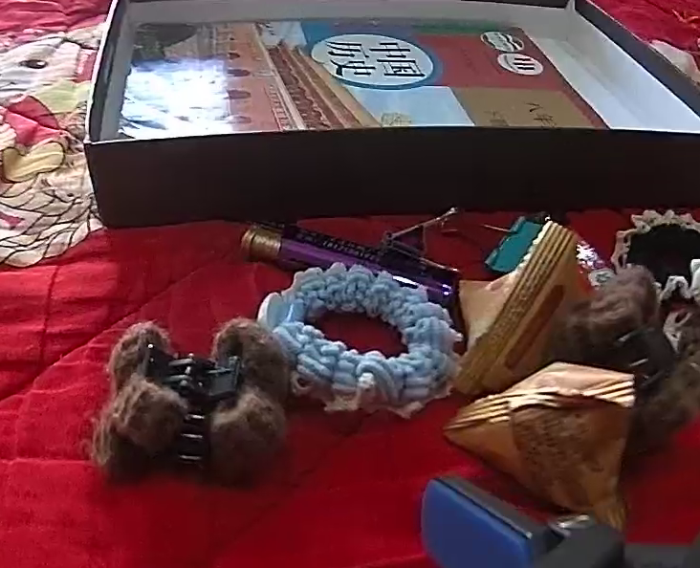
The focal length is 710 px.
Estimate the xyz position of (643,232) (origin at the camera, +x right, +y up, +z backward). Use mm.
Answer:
(126, 22, -285)

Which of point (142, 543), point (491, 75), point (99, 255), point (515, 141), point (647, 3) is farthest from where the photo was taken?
point (647, 3)

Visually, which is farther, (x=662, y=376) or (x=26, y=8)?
(x=26, y=8)

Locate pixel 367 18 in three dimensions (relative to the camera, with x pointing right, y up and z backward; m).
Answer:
(0.017, 0.177, -0.455)

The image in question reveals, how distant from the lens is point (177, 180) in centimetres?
26.9

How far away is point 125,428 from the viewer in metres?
0.178

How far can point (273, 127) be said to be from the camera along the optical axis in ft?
1.117

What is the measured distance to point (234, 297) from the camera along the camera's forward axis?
0.252 metres

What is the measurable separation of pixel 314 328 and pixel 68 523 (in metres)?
0.104

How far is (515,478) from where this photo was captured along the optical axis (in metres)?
0.196

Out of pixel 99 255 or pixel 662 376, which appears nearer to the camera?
pixel 662 376

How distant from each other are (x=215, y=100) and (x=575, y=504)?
0.874 feet

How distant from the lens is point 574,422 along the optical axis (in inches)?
7.16

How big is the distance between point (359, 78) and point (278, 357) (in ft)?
0.769

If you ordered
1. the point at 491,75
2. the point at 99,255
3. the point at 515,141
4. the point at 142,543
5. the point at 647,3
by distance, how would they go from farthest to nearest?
the point at 647,3
the point at 491,75
the point at 515,141
the point at 99,255
the point at 142,543

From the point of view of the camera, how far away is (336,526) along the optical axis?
0.186 metres

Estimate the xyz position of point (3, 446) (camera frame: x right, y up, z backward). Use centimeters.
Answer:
(-10.4, -5.0, -19.3)

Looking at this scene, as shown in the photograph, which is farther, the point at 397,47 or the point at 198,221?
the point at 397,47

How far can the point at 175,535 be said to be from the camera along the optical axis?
0.179 m

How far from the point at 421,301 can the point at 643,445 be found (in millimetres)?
88

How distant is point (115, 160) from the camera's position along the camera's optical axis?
258 mm

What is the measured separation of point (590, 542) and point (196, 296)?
18.5 cm

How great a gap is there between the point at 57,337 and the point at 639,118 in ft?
1.126
